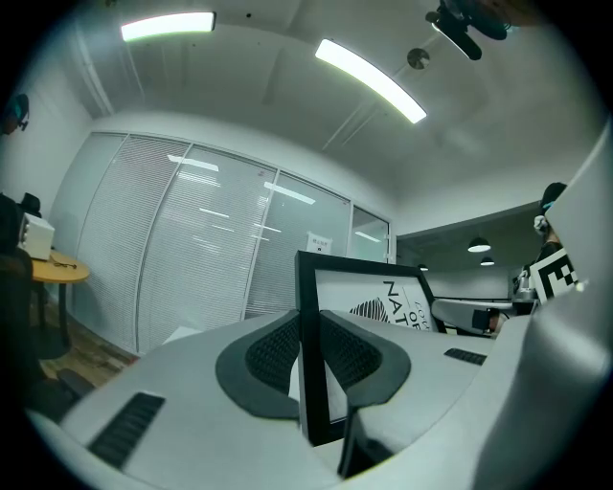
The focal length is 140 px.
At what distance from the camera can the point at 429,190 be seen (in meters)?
1.98

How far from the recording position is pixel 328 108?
1743 mm

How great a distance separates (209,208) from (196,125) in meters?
1.21

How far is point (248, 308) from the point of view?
130.5 centimetres

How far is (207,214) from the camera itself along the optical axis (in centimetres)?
125.9

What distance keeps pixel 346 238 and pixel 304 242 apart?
630 millimetres

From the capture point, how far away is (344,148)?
220.1cm

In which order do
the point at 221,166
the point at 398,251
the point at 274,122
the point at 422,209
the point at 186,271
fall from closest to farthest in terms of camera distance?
1. the point at 186,271
2. the point at 221,166
3. the point at 274,122
4. the point at 422,209
5. the point at 398,251

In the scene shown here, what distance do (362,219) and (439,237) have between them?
4.74m

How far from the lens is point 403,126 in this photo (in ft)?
5.72

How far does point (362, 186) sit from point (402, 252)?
13.375 feet

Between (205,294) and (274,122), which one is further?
(274,122)

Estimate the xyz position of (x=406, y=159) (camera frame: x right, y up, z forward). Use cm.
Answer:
(200.3, 166.9, 234.9)

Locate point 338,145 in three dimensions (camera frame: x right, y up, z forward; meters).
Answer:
(0.528, 1.624, 2.156)

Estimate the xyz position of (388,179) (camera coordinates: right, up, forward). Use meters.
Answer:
(1.665, 1.284, 2.613)

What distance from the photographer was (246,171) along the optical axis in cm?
147.8

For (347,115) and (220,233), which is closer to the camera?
(220,233)

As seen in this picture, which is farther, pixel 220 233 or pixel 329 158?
pixel 329 158

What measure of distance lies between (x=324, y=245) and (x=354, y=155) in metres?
1.79

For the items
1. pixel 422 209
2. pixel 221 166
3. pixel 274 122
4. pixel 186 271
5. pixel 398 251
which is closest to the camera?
pixel 186 271

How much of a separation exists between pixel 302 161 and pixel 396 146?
188.4 cm

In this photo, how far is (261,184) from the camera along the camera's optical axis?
1.54m

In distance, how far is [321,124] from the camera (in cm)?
200.7
